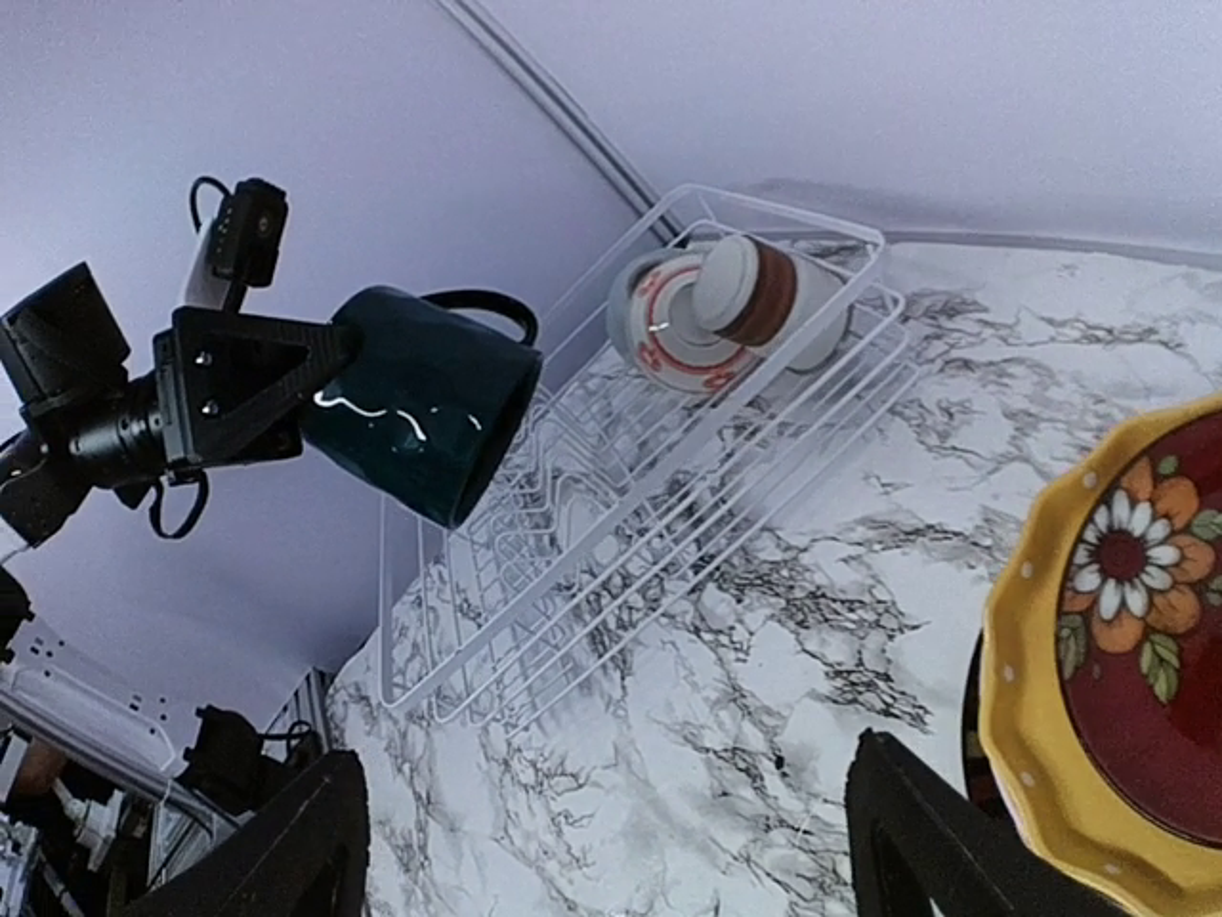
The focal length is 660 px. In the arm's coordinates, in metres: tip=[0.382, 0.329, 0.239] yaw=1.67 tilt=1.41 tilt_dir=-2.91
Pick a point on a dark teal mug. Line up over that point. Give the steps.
Dark teal mug: pixel (422, 419)
Where the gripper would land: (945, 905)
Gap right in the image ≈ -0.084 m
Gap up in the image ≈ 0.165 m
Image right, in the arm's axes = (cos(yaw), sin(yaw)) = (cos(1.67), sin(1.67)) = (-0.099, 0.995)
Image up, in the arm's axes = (-sin(yaw), cos(yaw)) = (-0.995, -0.099)
Move = gap right * image right + gap up * image up = -0.084 * (-0.099, 0.995) + 0.165 * (-0.995, -0.099) = (-0.156, -0.100) m
New position = tip + move = (0.382, 0.329) + (-0.156, -0.100) = (0.226, 0.229) m
Length of the move = sqrt((-0.156)^2 + (-0.100)^2) = 0.185 m
Lined up to begin with (within 0.02 m)? 0.185 >= 0.02, so no
